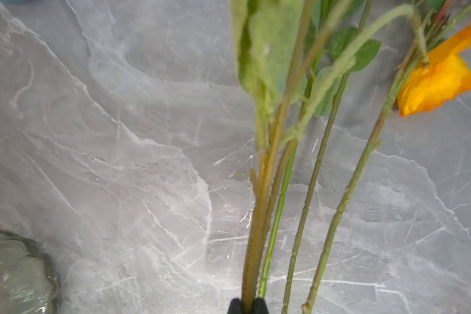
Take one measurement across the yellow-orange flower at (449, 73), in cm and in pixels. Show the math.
Real size ≈ 3.9 cm
Opposite edges: (432, 49), (462, 92)
Apparent size = √((462 − 432)² + (92 − 49)²) = 52 px
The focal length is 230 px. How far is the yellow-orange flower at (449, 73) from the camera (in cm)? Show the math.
Distance = focal length × real size ÷ apparent size = 230 × 3.9 ÷ 52 = 17.2 cm
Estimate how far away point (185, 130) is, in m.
0.198
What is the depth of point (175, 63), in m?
0.201
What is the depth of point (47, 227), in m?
0.191
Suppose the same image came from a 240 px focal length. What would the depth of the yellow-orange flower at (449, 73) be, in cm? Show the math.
Distance = focal length × real size ÷ apparent size = 240 × 3.9 ÷ 52 = 18.0 cm
